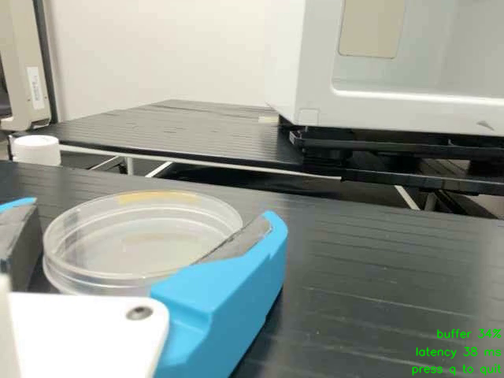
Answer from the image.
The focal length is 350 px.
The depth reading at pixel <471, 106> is 33 centimetres.
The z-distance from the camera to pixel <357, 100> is 34 centimetres.
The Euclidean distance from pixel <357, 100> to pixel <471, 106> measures 10 centimetres.
